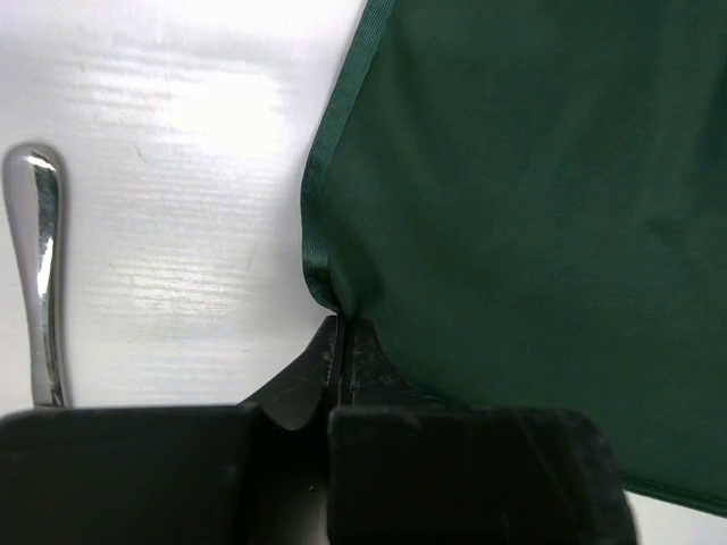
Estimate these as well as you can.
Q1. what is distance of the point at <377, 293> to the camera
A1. Depth: 15.8 cm.

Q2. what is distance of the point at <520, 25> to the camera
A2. Depth: 13.3 cm.

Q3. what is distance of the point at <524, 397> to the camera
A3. Depth: 17.8 cm.

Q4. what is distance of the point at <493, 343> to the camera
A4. Depth: 16.8 cm.

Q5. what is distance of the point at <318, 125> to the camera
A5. Depth: 14.6 cm.

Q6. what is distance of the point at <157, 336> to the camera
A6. Depth: 16.8 cm.

